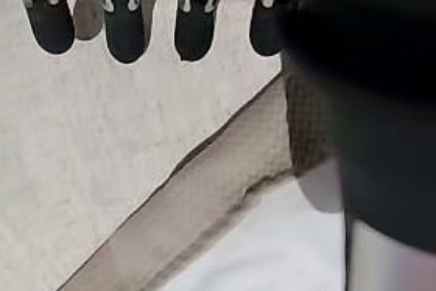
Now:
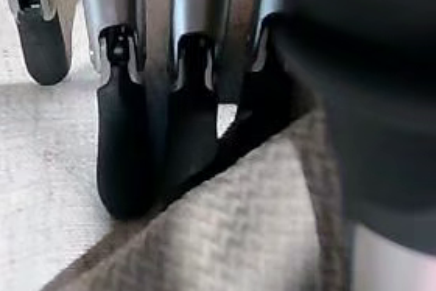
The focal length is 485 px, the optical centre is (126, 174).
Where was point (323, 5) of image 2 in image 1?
on the gripper
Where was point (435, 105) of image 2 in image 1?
on the gripper
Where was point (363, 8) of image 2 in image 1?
on the gripper
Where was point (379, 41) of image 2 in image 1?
on the gripper
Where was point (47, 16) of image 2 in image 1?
on the gripper
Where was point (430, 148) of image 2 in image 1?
on the gripper
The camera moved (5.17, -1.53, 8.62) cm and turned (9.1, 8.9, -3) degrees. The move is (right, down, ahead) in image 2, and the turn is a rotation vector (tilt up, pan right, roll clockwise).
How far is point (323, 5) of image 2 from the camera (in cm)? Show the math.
In image 1: it moves with the camera, so can't triangulate
Depth by eye ≈ 6.1 cm
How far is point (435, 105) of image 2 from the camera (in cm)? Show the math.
In image 1: it moves with the camera, so can't triangulate
Depth by eye ≈ 5.7 cm
